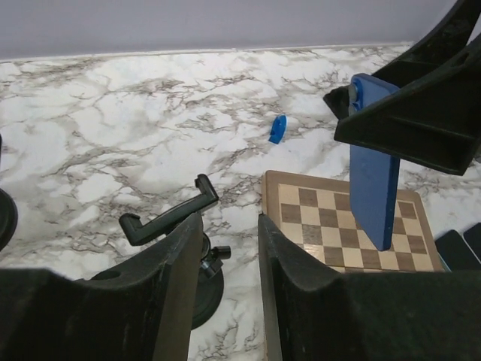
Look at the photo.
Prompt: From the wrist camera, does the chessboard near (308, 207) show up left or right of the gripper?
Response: right

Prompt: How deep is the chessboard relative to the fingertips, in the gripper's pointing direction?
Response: roughly 18.0 centimeters

